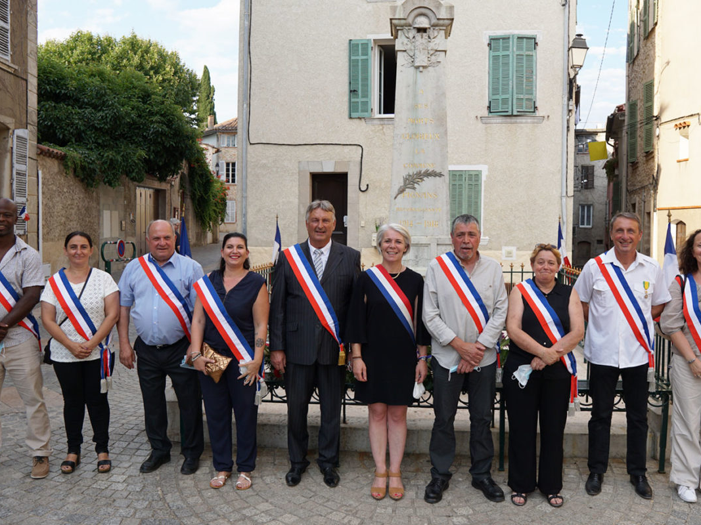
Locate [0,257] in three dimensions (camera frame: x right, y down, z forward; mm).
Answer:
(-2371, -34, 4055)

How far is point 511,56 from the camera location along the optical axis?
43.2ft

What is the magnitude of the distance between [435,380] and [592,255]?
105 ft

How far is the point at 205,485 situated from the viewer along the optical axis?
3.95 metres

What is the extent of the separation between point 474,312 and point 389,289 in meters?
0.54

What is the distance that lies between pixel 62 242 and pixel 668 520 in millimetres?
14927

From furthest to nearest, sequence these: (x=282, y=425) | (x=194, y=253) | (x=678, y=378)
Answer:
(x=194, y=253) → (x=282, y=425) → (x=678, y=378)

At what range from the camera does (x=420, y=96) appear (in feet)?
23.4

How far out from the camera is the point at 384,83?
1423cm

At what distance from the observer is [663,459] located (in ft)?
13.5

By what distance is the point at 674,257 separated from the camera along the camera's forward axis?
17.5 feet

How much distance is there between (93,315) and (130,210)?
16.9m

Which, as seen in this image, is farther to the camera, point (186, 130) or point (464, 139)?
point (186, 130)

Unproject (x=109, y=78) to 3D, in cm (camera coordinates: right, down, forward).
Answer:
(-740, -566, 1833)

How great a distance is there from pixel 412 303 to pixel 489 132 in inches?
414

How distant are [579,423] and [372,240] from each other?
31.0ft

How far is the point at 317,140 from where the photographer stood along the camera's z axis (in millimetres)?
13819

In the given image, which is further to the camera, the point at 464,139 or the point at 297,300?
the point at 464,139

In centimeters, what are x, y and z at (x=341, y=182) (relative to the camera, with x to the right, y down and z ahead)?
(-20, -191, 1421)

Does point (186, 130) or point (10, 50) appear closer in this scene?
point (10, 50)

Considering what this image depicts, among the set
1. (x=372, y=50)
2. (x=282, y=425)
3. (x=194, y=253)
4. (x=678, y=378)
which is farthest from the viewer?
(x=194, y=253)

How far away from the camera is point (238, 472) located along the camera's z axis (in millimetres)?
4124

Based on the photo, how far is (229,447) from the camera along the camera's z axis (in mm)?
4042
